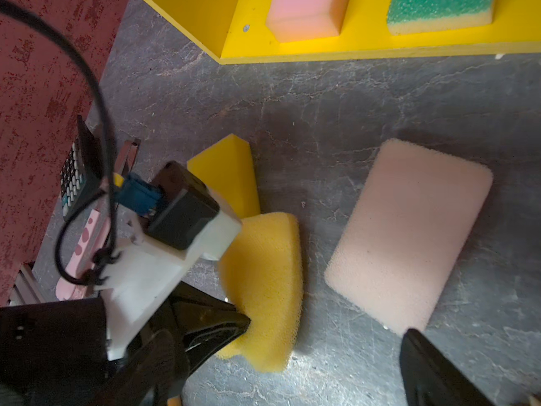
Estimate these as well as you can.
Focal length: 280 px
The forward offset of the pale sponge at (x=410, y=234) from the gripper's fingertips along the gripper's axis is 9 centimetres.
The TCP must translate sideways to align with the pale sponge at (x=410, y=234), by 9 centimetres right.
